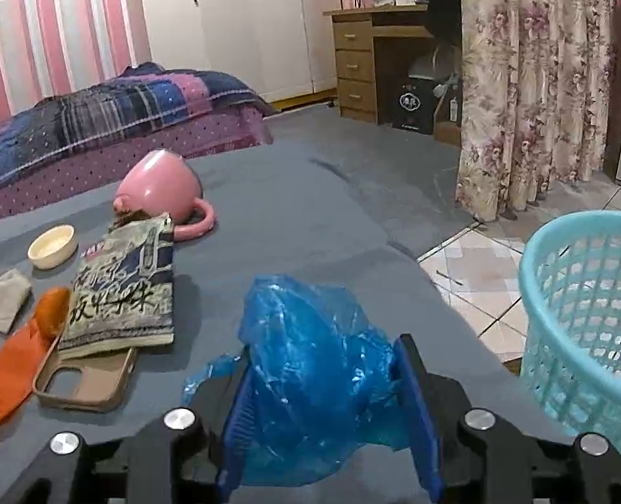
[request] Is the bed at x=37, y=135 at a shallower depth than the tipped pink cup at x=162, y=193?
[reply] No.
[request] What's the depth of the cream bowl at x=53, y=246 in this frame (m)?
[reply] Around 0.372 metres.
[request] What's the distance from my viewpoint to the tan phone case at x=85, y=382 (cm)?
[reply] Around 22.1 centimetres.
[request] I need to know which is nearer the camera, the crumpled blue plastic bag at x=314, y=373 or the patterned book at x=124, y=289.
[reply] The crumpled blue plastic bag.
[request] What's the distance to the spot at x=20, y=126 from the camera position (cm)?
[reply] Around 124.5 centimetres.
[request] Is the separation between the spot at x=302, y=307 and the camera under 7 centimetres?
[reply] No.
